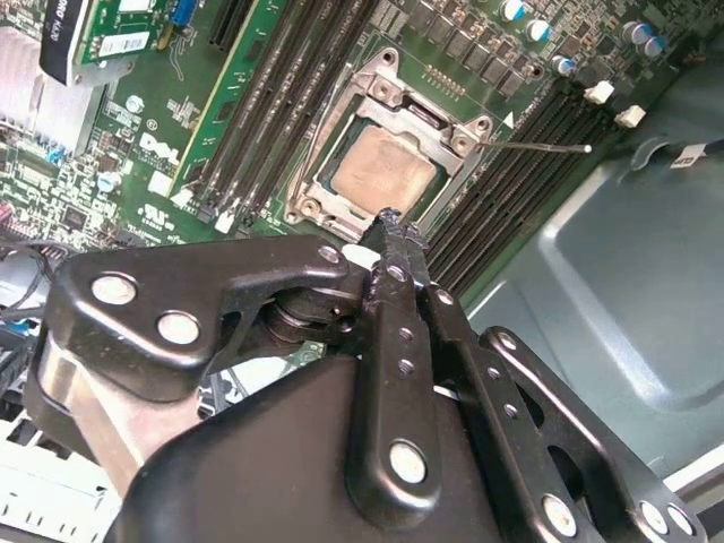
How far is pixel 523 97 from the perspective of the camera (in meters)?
0.213

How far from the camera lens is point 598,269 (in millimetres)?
202

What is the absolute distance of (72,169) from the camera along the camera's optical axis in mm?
233

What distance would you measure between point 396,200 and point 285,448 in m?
0.181

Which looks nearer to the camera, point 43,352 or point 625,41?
point 43,352

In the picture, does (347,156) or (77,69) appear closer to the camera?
(77,69)

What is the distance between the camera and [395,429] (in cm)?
6.7

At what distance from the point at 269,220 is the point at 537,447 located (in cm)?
19.7

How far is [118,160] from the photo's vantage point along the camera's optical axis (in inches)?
9.05

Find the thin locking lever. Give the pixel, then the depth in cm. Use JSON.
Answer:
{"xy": [543, 146], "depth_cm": 22.1}

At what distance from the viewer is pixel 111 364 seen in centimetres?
6.5

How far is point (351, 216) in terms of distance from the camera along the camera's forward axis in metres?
0.238

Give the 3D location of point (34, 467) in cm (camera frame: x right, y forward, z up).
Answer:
(-17.3, 23.5, -10.5)

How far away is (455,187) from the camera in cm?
23.5

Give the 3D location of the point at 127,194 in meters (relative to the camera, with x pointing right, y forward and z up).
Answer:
(-0.125, 0.240, 0.041)

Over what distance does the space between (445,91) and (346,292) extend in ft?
0.465

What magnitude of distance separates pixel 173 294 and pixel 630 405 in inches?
6.09

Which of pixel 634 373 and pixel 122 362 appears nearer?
pixel 122 362
